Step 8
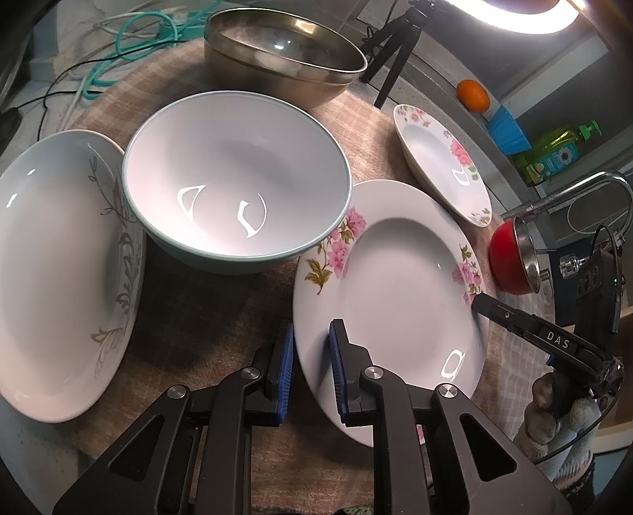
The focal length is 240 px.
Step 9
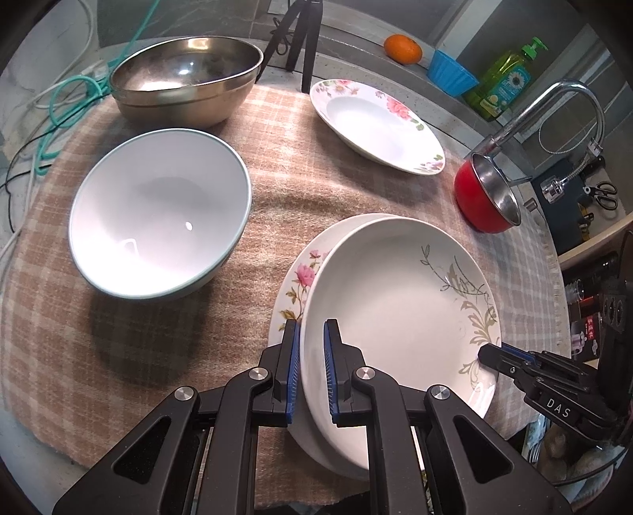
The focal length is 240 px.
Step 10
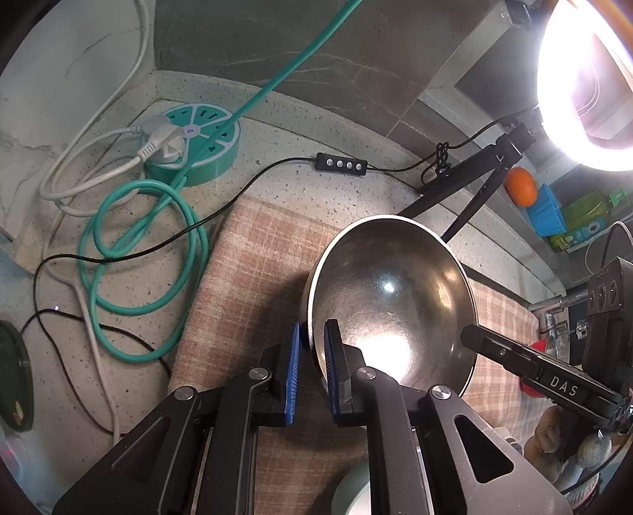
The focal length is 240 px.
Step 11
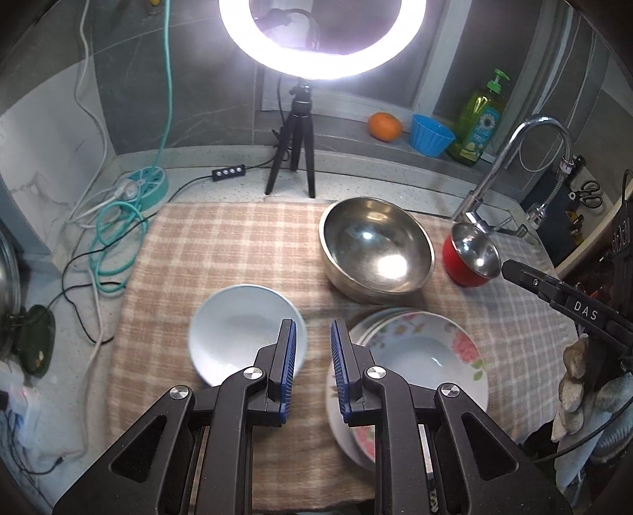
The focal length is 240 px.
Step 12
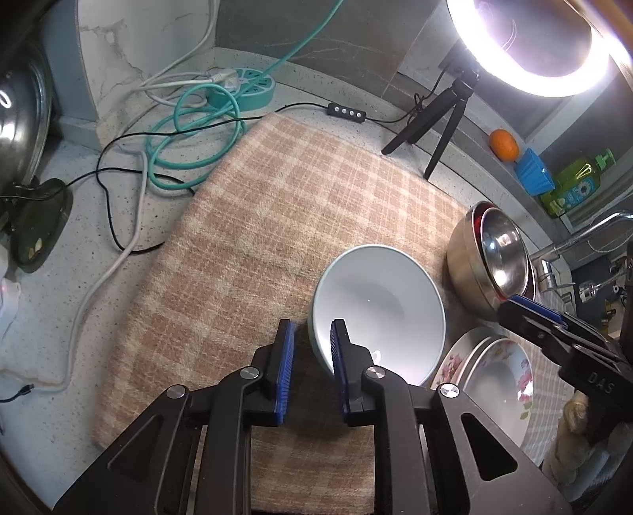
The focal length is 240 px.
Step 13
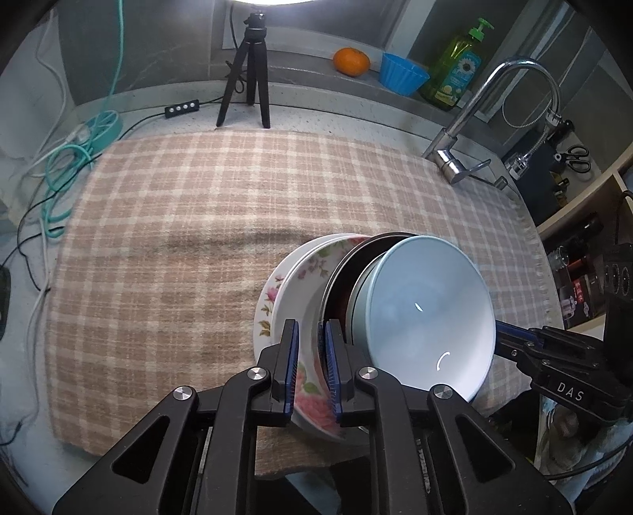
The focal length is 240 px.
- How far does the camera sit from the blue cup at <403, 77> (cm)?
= 36.1
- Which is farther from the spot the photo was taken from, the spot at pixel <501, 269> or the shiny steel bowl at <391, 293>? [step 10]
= spot at pixel <501, 269>
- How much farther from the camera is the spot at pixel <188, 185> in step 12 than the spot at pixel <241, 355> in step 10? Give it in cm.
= 6.7
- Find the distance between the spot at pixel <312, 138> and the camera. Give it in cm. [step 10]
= 30.1
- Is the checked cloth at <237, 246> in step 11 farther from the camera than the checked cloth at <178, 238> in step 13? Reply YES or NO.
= YES
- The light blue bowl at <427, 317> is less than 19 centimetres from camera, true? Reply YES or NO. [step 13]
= YES
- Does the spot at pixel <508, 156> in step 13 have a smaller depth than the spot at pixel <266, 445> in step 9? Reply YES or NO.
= NO
